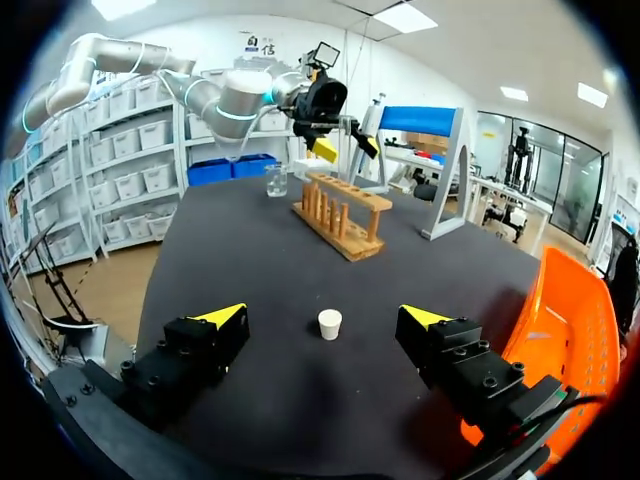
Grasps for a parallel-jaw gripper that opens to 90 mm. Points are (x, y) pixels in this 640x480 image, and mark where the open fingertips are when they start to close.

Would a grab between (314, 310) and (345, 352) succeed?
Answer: Yes

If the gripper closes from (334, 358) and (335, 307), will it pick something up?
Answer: Yes

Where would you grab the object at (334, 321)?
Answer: [[307, 328], [350, 331]]

